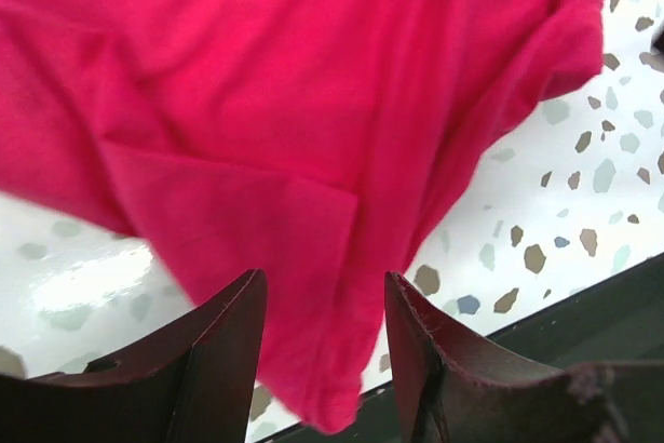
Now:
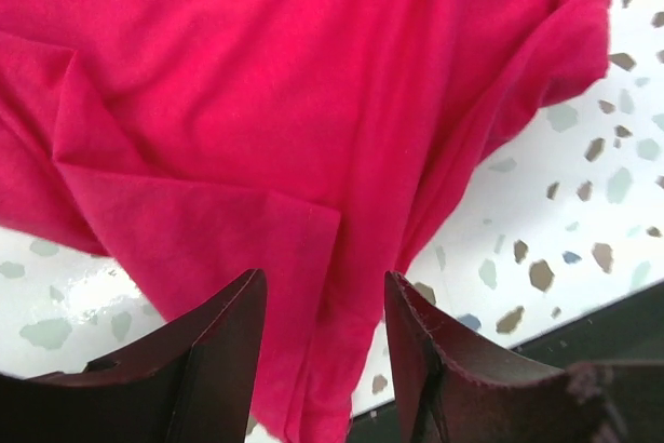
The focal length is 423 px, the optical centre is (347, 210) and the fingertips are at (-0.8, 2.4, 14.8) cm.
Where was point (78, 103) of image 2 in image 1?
[113, 84]
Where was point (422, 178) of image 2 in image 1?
[434, 165]
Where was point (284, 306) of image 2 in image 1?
[303, 286]
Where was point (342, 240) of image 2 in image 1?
[359, 222]
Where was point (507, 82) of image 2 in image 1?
[513, 77]
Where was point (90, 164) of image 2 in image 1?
[127, 142]
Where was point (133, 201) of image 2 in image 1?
[167, 180]
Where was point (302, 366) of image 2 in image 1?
[320, 344]
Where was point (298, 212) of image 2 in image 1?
[318, 195]
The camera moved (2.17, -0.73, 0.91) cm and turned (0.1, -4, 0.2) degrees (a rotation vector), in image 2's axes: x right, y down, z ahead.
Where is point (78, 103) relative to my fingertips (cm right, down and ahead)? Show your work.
Match in image 1: (113, 84)
Lens distortion: small
Corrected for the turn = (113, 84) rotated by (-0.1, 4, -0.2) degrees = (150, 90)
Shift in x = 150 - 78 = 72 px
Pixels from centre = 150 - 347 = -197 px
Depth = (focal length * move right - pixels from centre * move ahead) / shift = (423 * 2.17 - (-197) * 0.91) / 72 = (917.91 - (-179.27)) / 72 = 1097.18 / 72 = 15.2 cm
Right of the camera ≈ -9.8 cm
Down from the camera ≈ -4.0 cm
From the fingertips = (right, down, depth) - fingertips = (-9.8, -4.0, 15.2) - (-0.8, 2.4, 14.8) = (-9.0, -6.4, 0.4) cm
Between the fingers? no
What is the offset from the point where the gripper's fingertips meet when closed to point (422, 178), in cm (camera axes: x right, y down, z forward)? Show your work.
Match in image 1: (434, 165)
Lens distortion: small
Corrected for the turn = (434, 165) rotated by (-0.1, 4, -0.2) degrees = (465, 165)
Shift in x = 465 - 422 = 43 px
Pixels from centre = 465 - 347 = 118 px
Depth = (focal length * move right - pixels from centre * move ahead) / shift = (423 * 2.17 - 118 * 0.91) / 43 = (917.91 - 107.38) / 43 = 810.53 / 43 = 18.8 cm
Right of the camera = (x - centre x) * depth / focal length = (422 - 347) * 18.8 / 423 = 3.3 cm
Down from the camera = (y - centre y) * depth / focal length = (178 - 210) * 18.8 / 423 = -1.4 cm
From the fingertips = (right, down, depth) - fingertips = (3.3, -1.4, 18.8) - (-0.8, 2.4, 14.8) = (4.1, -3.8, 4.0) cm
Between the fingers? no
